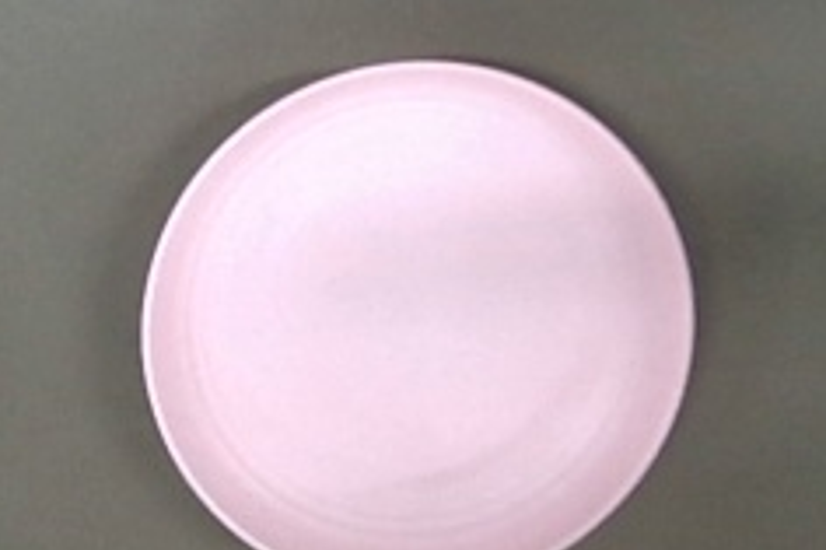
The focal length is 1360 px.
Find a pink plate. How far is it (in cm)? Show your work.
Pixel: (414, 324)
Edges: (145, 329), (691, 329)
Span in pixels = 691 - 145 = 546 px
True span: about 20.1 cm
Depth = focal length * true span / span in pixels = 1360 * 20.1 / 546 = 50.1 cm
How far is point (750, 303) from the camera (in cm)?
52.5
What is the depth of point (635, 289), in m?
0.509
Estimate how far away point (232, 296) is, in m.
0.500
